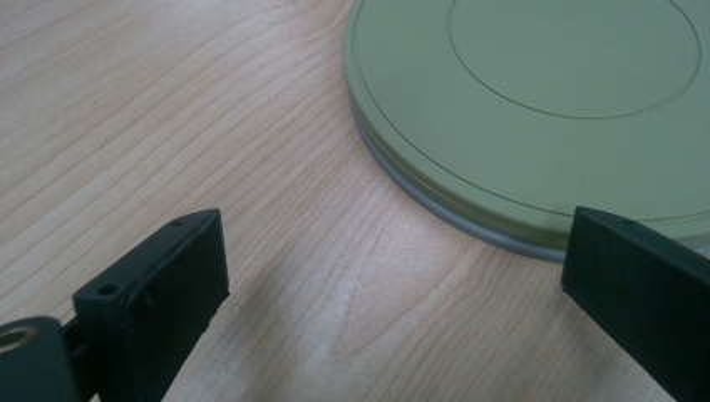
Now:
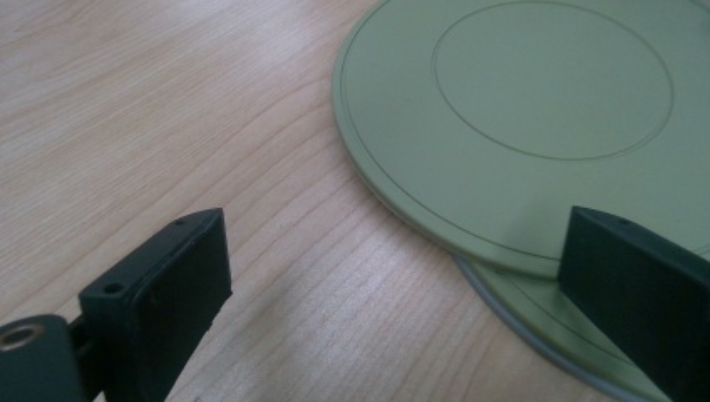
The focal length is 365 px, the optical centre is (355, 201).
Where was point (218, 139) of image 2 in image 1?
[163, 68]
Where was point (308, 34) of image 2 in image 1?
out of view
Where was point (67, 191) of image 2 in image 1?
[23, 118]
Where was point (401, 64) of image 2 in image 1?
out of view
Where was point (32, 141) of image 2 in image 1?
out of view
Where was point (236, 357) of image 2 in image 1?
hidden
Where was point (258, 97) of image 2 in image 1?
[201, 31]
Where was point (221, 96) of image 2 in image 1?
[167, 32]
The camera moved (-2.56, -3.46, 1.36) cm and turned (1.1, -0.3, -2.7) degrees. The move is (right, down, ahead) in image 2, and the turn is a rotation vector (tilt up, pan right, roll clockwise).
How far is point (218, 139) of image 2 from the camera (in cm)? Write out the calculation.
In image 1: (163, 68)
Lens distortion: small
Corrected for the turn = (163, 68) rotated by (-1.1, 0.3, 2.7) degrees = (173, 67)
Shift in y = 67 - 139 = -72 px
Pixels from centre = 67 - 201 = -134 px
Depth = (focal length · move down - pixels from centre · move ahead) / shift = (365 · (-3.46) - (-134) · 1.36) / (-72) = (-1262.9 - (-182.24)) / (-72) = -1080.66 / (-72) = 15.0 cm
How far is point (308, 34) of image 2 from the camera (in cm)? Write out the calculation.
In image 1: out of view, so can't triangulate
Depth by eye ≈ 17.6 cm
